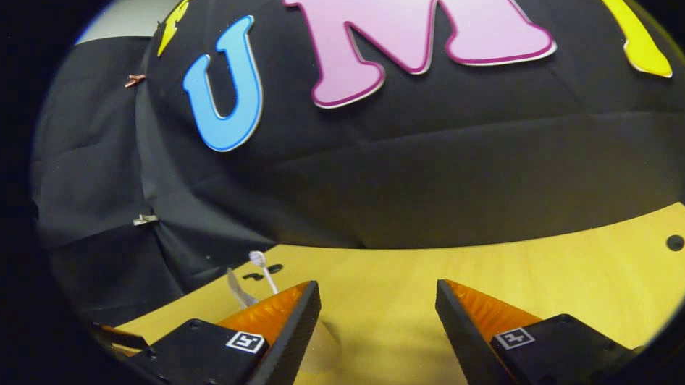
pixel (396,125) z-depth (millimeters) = 304
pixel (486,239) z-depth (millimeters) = 324
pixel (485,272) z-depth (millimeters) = 275
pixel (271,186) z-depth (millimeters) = 488
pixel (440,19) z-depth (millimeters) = 200
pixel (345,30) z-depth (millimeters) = 260
